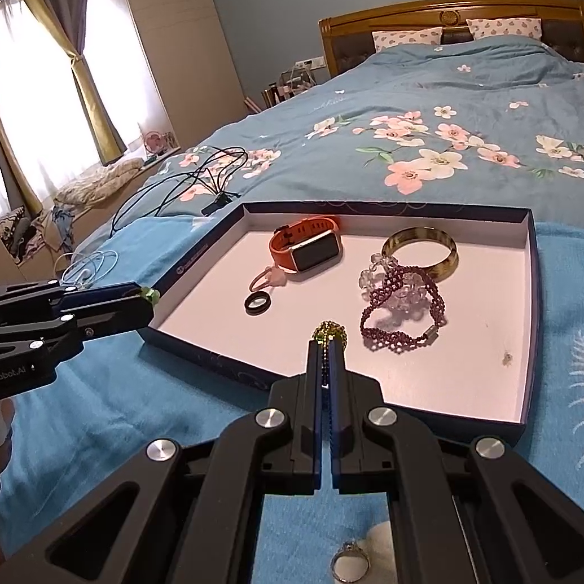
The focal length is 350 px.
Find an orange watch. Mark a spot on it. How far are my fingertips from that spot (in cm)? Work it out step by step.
Where the fingertips would meet: pixel (324, 361), depth ≈ 12.9 cm
Orange watch: pixel (302, 245), depth ≈ 28.9 cm
Forward = object depth - fingertip depth = 28.9 - 12.9 = 16.0 cm
Right of the fingertips ≈ -1.7 cm
Down from the fingertips ≈ -5.4 cm
Straight-line distance = √(forward² + right² + down²) = √(16.0² + (-1.7)² + (-5.4)²) = 17.0 cm
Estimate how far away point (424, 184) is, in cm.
49.7
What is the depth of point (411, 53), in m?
1.600
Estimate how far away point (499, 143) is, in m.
0.641
